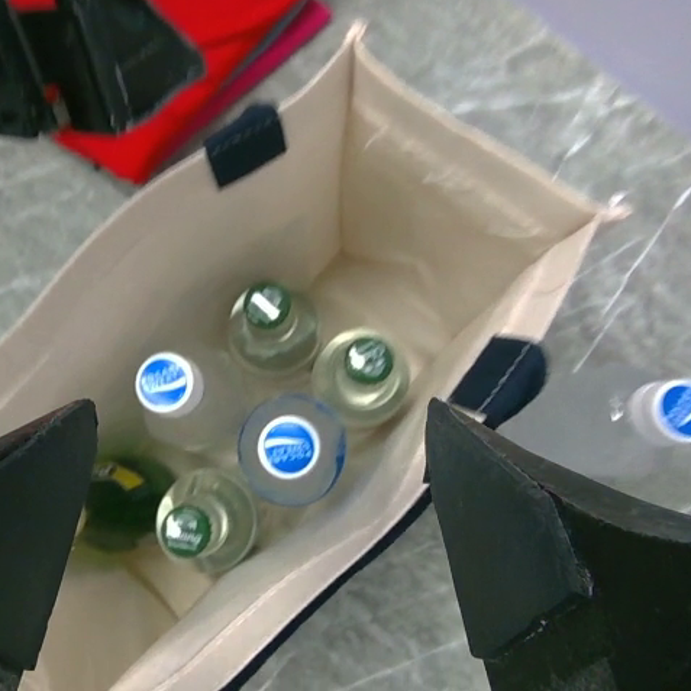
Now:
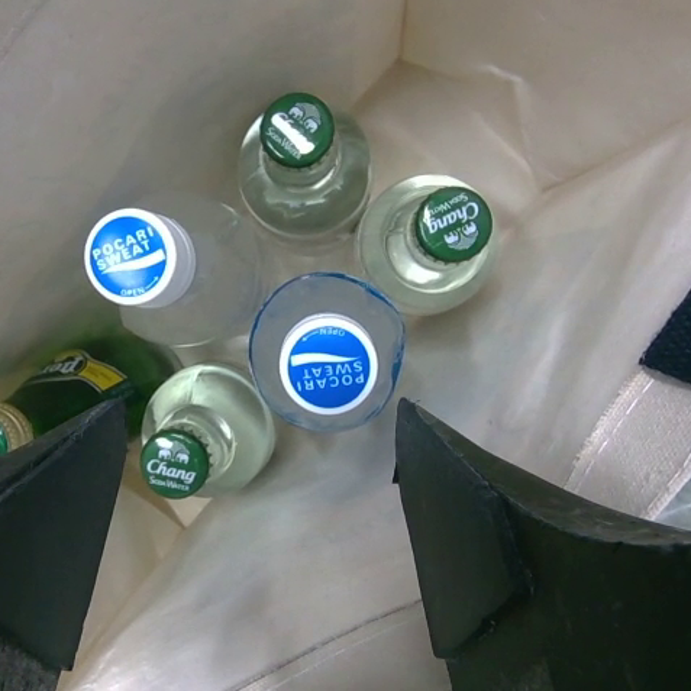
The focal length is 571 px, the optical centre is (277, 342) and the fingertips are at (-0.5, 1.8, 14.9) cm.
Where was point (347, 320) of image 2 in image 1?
[300, 418]
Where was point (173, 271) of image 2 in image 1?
[190, 391]
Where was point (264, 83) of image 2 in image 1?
[246, 275]
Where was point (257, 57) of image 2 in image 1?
[241, 260]
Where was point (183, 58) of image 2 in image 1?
[197, 265]
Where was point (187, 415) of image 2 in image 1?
[194, 498]
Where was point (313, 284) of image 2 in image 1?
[280, 401]
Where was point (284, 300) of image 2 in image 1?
[261, 412]
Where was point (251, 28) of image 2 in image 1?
[238, 246]
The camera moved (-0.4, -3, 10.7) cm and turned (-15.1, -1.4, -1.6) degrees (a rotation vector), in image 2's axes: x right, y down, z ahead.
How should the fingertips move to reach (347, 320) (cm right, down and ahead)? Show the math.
In image 1: (300, 418)
Lens distortion: small
With the camera's turn undone = (300, 418) rotated by (15.1, 1.4, 1.6) degrees = (314, 267)
Disparity in y = 267 − 320 = -53 px
Pixels from centre = 267 − 342 = -75 px
Depth = (focal length × move down − pixels from centre × move ahead) / disparity = (571 × (-3) − (-75) × 10.7) / (-53) = (-1713 − (-802.5)) / (-53) = -910.5 / (-53) = 17.2 cm
Right of the camera = (x − centre x) × depth / focal length = (347 − 277) × 17.2 / 571 = 2.1 cm
Down from the camera = (y − centre y) × depth / focal length = (320 − 342) × 17.2 / 571 = -0.7 cm
From the fingertips = (right, down, depth) − fingertips = (2.1, -0.7, 17.2) − (-0.5, 1.8, 14.9) = (2.6, -2.5, 2.3) cm
If I closed now, would that point be between the fingertips? no
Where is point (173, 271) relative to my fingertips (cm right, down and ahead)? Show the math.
In image 1: (190, 391)
Lens distortion: small
With the camera's turn undone = (190, 391) rotated by (15.1, 1.4, 1.6) degrees = (204, 237)
Disparity in y = 237 − 271 = -34 px
Pixels from centre = 237 − 342 = -105 px
Depth = (focal length × move down − pixels from centre × move ahead) / disparity = (571 × (-3) − (-105) × 10.7) / (-34) = (-1713 − (-1123.5)) / (-34) = -589.5 / (-34) = 17.3 cm
Right of the camera = (x − centre x) × depth / focal length = (173 − 277) × 17.3 / 571 = -3.2 cm
Down from the camera = (y − centre y) × depth / focal length = (271 − 342) × 17.3 / 571 = -2.2 cm
From the fingertips = (right, down, depth) − fingertips = (-3.2, -2.2, 17.3) − (-0.5, 1.8, 14.9) = (-2.7, -4.0, 2.4) cm
If I closed now, would that point be between the fingertips? no
